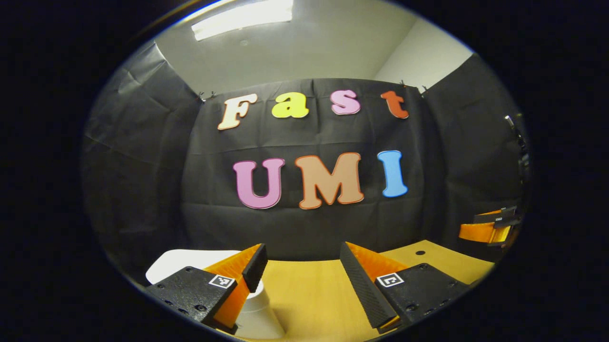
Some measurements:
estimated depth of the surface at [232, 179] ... 78.9cm
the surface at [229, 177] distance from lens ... 79.2cm
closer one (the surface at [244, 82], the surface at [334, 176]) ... The surface at [334, 176]
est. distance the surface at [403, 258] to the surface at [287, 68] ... 259.9cm
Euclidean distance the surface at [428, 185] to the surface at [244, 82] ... 267.1cm
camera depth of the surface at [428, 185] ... 64.8cm
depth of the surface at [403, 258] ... 47.5cm
